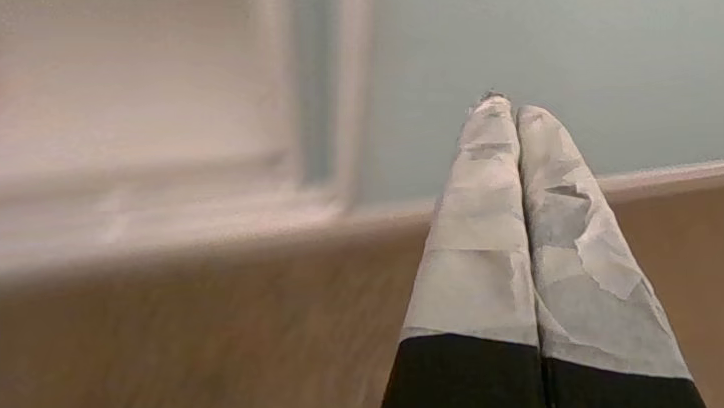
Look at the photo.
Operator: Which is the closer of the two, pixel column 10, row 327 or pixel column 698, row 181? Answer in a sentence.
Robot: When pixel column 10, row 327 and pixel column 698, row 181 are compared by distance to the camera, the closer is pixel column 10, row 327.
Operator: Now find how far pixel column 661, row 238 is from pixel column 10, row 327. Answer in a sentence.
Robot: The estimated distance from pixel column 661, row 238 to pixel column 10, row 327 is 94.2 centimetres.
Operator: Estimate how far pixel column 320, row 374 lies from pixel column 199, row 239 in the physical scene. Reply in plain English.
Robot: Straight-line distance, pixel column 199, row 239 to pixel column 320, row 374: 24.0 centimetres.
Operator: Compute the norm of the vector from pixel column 32, row 82 to pixel column 698, row 181. Answer in a sentence.
Robot: Pixel column 698, row 181 lies at a distance from pixel column 32, row 82 of about 104.5 centimetres.
